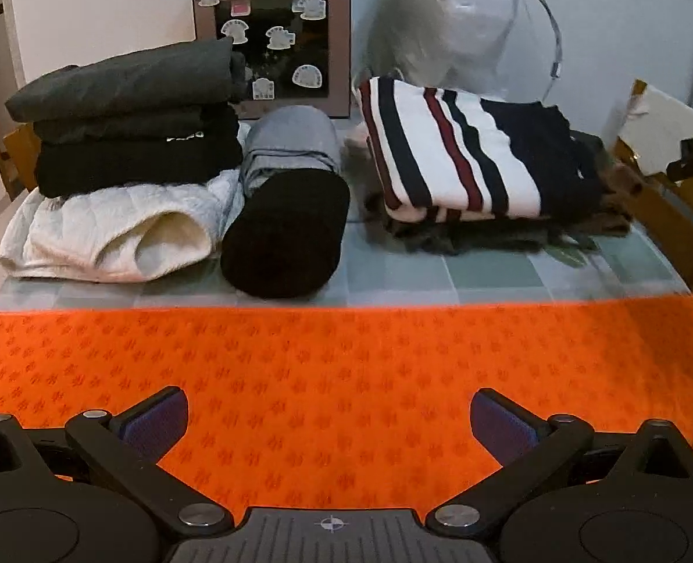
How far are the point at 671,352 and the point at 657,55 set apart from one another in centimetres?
103.2

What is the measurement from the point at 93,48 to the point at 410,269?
0.94m

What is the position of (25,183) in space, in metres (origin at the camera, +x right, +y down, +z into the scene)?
(-0.455, -0.142, 0.486)

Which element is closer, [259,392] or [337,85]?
[259,392]

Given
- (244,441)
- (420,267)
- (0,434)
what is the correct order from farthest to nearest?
(420,267)
(244,441)
(0,434)

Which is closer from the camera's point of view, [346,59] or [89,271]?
[89,271]

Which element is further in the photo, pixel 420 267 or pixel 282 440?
pixel 420 267

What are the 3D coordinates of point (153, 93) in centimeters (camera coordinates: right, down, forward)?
(-18.9, -18.7, 37.1)

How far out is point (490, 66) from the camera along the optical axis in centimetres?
59.5

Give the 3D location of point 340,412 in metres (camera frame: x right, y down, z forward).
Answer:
(-0.004, 0.090, 0.289)

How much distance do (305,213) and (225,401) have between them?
0.16m

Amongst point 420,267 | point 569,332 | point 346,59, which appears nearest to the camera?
point 569,332

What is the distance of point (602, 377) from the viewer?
30.7 centimetres

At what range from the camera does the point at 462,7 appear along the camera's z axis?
51.6 centimetres

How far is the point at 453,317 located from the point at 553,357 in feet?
0.30

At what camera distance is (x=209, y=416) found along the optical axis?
283mm

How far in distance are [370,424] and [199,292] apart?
0.657 ft

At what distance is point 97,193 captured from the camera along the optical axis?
40.3 cm

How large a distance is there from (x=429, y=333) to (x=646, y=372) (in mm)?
202

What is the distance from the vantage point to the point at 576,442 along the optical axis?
81mm

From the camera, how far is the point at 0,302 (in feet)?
1.18

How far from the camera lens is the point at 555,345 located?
336mm

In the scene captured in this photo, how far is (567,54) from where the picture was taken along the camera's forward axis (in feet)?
2.88
